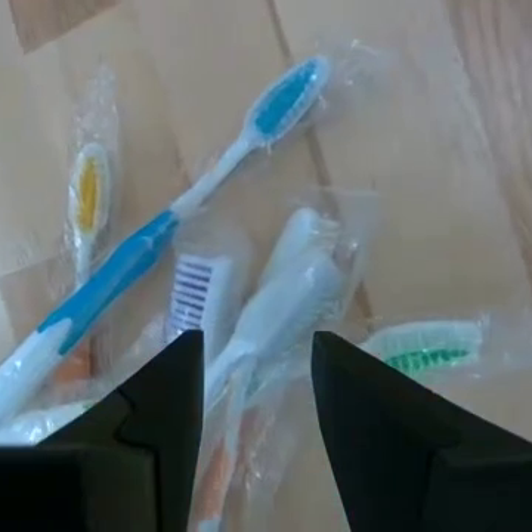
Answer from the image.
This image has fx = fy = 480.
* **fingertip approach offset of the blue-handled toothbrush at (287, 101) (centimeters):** 5.2
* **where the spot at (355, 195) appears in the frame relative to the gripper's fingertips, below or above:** above
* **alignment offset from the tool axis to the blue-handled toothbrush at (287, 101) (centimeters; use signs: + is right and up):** 1.1, 5.2
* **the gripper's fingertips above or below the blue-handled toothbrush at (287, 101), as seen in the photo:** below
